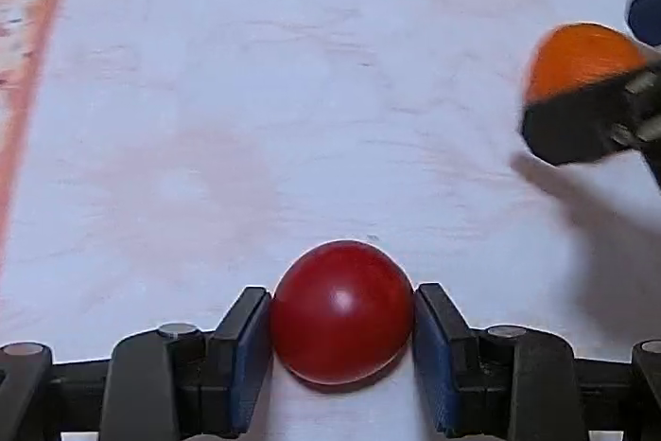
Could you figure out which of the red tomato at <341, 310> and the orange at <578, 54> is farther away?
My answer is the orange.
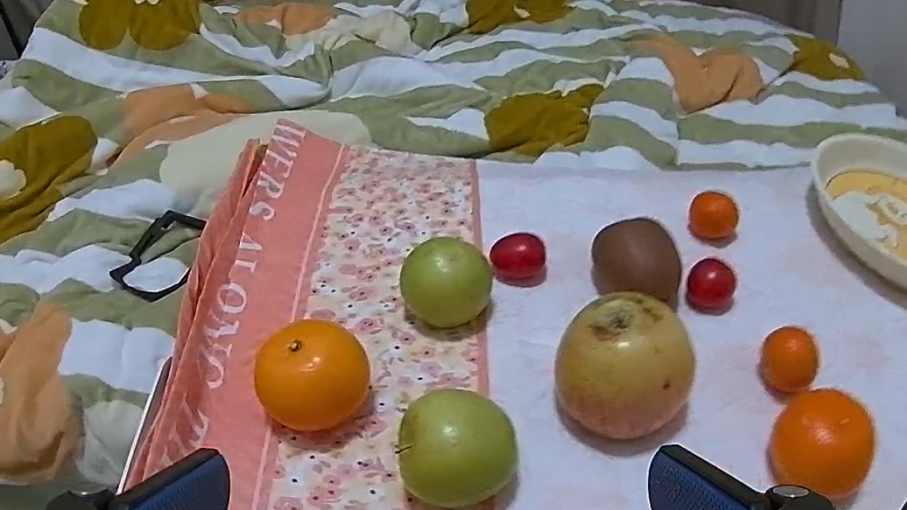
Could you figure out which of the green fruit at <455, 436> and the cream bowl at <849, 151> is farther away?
My answer is the cream bowl.
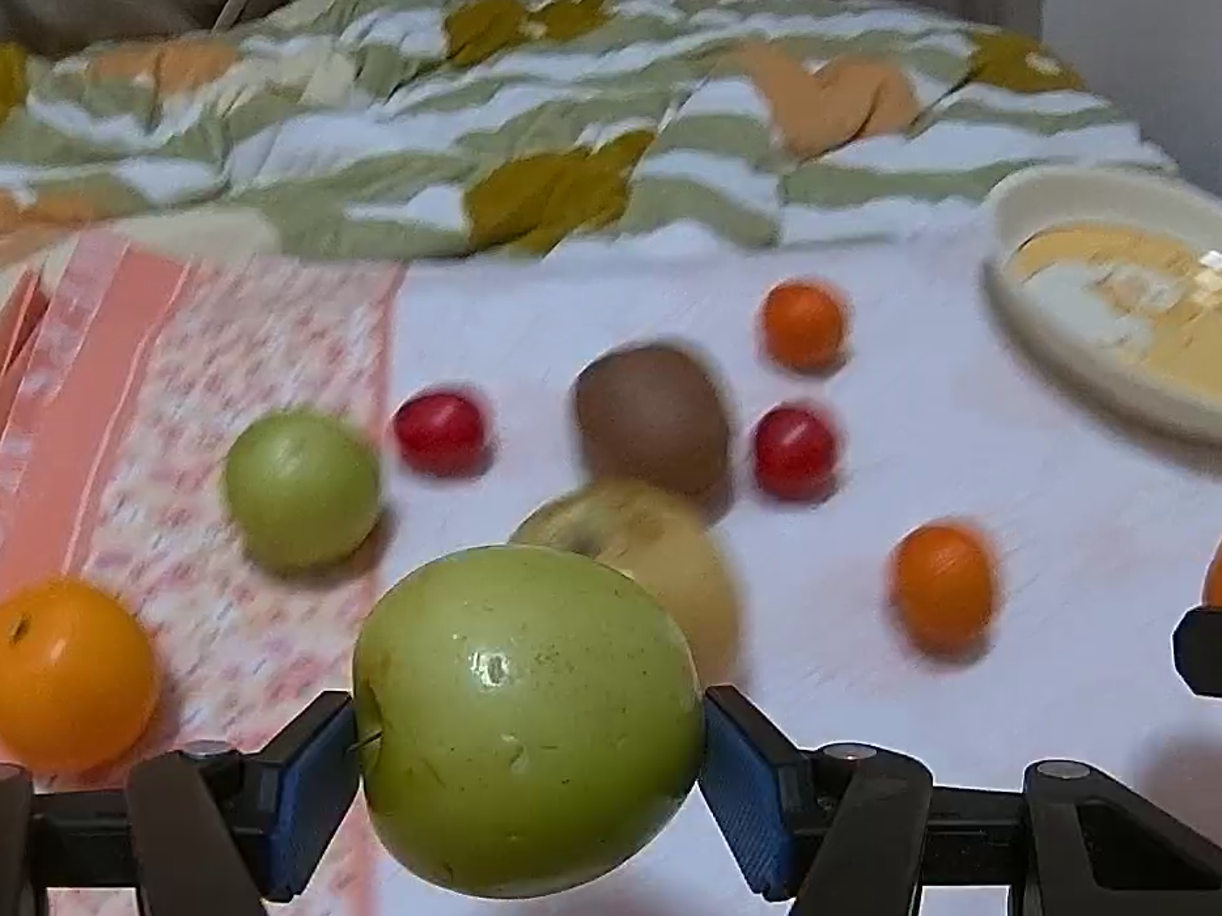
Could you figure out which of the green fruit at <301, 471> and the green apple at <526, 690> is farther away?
My answer is the green fruit.
